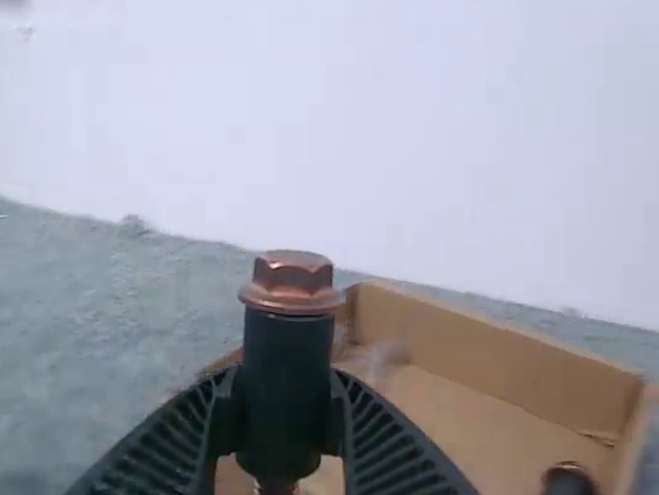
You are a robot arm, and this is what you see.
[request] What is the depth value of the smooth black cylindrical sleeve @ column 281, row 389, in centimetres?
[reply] Around 11.5 cm.
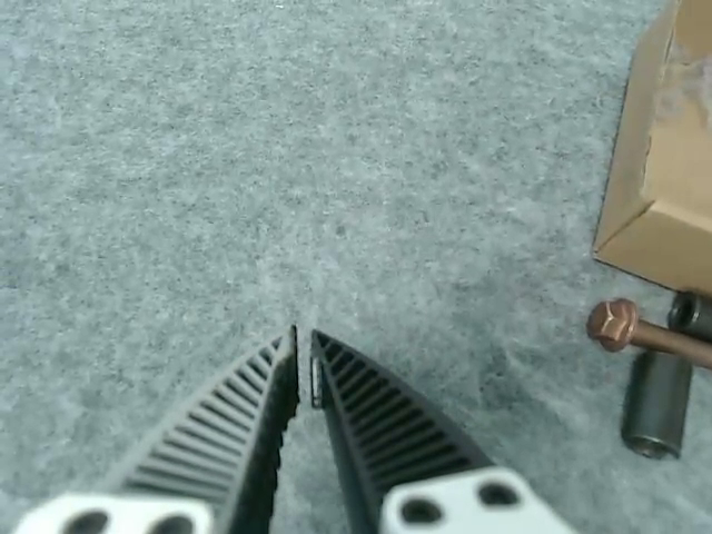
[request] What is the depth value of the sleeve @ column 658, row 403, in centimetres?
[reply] Around 16.6 cm.
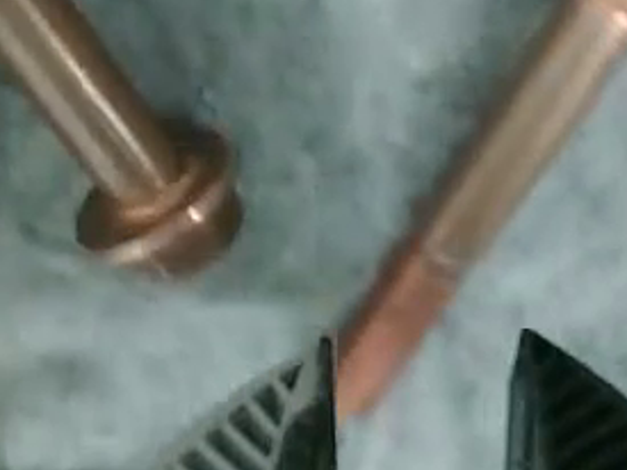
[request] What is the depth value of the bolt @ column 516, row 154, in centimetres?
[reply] Around 11.7 cm.
